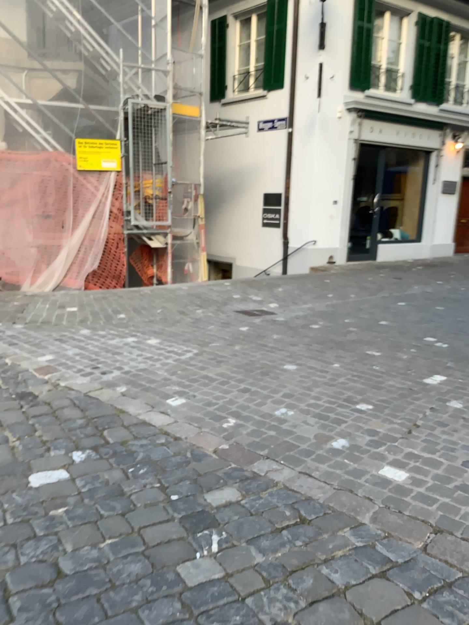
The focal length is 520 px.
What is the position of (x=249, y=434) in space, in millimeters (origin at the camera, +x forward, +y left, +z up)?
(2836, -85, -699)

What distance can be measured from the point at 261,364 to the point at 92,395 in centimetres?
133

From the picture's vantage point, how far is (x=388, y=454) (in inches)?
102

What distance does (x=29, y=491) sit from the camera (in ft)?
7.28

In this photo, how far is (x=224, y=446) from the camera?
269cm

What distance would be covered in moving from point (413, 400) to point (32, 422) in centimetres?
229

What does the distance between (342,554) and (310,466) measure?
0.64 m

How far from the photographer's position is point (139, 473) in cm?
241

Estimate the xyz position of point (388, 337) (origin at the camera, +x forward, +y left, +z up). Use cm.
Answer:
(493, -146, -29)

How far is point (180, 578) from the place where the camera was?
1.70 meters

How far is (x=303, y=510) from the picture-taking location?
2.14 meters

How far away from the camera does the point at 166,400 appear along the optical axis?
330 centimetres

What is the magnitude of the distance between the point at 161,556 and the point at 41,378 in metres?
2.13

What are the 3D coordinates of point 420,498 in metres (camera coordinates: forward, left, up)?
(2.22, -0.79, -0.81)

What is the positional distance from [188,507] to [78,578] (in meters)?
0.55

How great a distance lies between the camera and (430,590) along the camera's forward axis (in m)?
1.70

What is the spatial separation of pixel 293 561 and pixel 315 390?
1738 mm

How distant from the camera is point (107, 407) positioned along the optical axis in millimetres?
3158
